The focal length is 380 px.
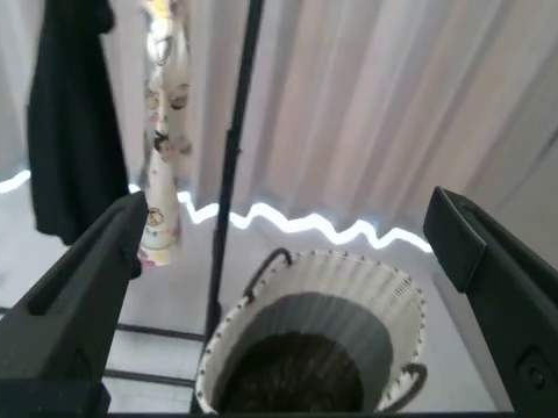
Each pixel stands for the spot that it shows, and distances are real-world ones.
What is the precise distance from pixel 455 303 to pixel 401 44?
92.5cm

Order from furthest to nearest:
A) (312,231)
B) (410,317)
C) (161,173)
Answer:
(312,231) > (410,317) > (161,173)

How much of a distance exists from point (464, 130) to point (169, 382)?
1.20 meters

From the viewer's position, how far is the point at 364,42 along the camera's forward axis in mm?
1102

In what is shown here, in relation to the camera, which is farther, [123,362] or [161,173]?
[123,362]

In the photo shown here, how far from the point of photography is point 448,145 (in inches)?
51.87

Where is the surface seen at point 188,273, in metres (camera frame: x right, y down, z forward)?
(-0.311, 0.221, 1.276)

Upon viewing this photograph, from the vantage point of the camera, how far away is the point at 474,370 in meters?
1.24

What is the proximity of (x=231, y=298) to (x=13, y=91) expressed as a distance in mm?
1021

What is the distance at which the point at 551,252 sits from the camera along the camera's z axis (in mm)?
1117

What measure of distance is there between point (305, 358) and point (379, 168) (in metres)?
0.73

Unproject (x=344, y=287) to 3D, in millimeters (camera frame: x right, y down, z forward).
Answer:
(159, 191, 926)

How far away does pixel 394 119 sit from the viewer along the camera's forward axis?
1268 millimetres

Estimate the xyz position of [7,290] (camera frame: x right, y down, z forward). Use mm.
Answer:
(-830, 251, 1091)

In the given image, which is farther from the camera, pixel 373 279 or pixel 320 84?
pixel 320 84

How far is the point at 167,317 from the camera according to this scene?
1146mm

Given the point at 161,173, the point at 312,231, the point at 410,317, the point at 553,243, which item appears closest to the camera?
the point at 161,173

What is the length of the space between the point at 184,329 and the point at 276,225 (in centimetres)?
59.4

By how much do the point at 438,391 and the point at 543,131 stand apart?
860 mm

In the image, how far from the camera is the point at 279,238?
1517mm

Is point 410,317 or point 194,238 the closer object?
point 410,317

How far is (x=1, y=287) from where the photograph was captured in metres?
1.10

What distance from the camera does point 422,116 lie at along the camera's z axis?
1.25 meters
